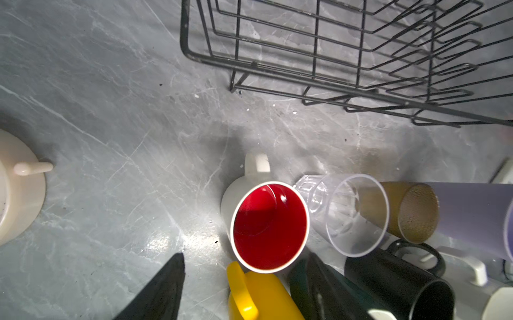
gripper line to the yellow mug at pixel [262, 300], vertical (wrist cam) ... 0.123 m down
forward gap from the fingertips along the tool axis to the white mug at pixel [264, 211] ... 0.131 m
L/R of the white mug at pixel [264, 211] w.r.t. gripper ... right
